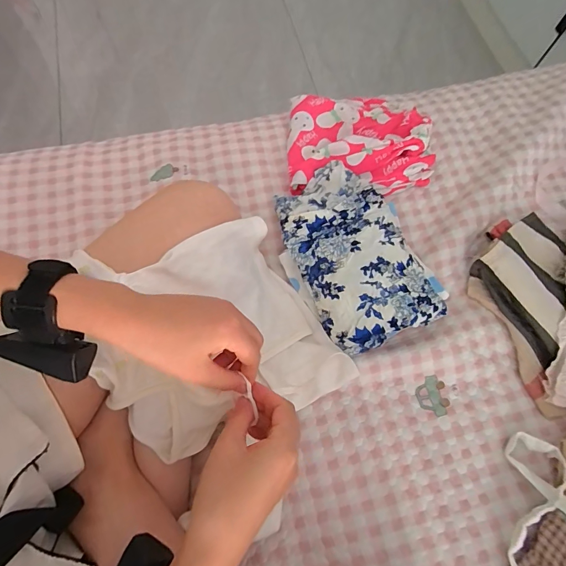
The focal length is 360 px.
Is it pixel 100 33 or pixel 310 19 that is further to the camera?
pixel 310 19

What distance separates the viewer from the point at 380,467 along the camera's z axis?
1.345ft

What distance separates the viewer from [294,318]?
1.498 feet

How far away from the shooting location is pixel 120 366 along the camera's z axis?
36.1 centimetres

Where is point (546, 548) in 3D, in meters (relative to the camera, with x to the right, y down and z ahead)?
(0.265, 0.266, 0.366)

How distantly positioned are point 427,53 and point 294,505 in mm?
1665

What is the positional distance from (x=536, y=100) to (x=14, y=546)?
2.831 feet

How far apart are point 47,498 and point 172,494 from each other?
0.107 metres

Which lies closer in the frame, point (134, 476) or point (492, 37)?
point (134, 476)

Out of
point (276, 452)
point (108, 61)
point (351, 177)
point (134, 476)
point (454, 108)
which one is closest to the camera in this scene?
point (276, 452)

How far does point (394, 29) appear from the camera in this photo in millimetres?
1493

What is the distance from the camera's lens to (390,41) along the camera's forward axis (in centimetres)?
148.3

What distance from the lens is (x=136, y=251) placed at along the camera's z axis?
1.206 feet

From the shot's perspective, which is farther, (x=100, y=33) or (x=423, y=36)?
(x=423, y=36)

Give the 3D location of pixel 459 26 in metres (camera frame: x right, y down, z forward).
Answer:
(0.707, -1.032, 1.462)

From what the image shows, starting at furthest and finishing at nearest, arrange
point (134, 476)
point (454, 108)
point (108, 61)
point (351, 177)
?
point (108, 61), point (454, 108), point (351, 177), point (134, 476)

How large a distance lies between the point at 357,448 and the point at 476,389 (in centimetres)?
16.7

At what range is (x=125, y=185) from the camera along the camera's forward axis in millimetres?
528

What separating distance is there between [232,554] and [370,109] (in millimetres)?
581

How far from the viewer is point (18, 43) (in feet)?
4.471

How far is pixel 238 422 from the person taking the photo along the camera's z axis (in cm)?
30.3

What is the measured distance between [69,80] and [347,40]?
1.030m

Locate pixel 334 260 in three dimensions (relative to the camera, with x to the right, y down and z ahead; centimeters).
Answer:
(6.0, -2.7, 42.6)
